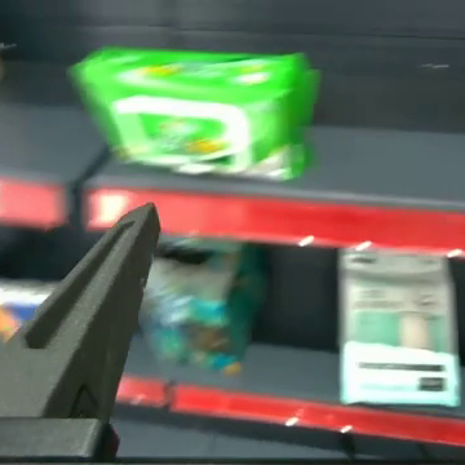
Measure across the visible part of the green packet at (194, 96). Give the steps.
Physical span ≈ 10.9 cm
Edges: (192, 173), (196, 52)
Span in the image = √((196 - 192)² + (173 - 52)²) = 121 px
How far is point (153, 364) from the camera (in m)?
0.677
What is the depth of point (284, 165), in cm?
39.1
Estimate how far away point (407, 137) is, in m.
0.465
